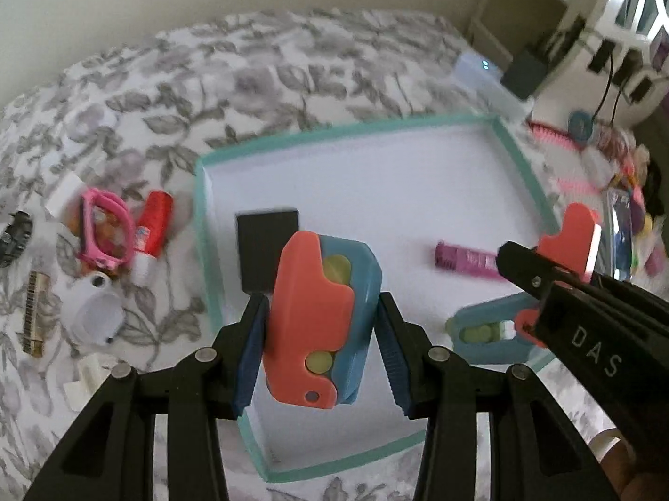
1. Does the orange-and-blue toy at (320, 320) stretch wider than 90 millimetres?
no
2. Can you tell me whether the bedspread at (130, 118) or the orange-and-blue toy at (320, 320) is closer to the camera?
That's the orange-and-blue toy.
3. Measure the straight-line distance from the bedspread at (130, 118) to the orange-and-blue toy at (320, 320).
I get 30.2 centimetres.
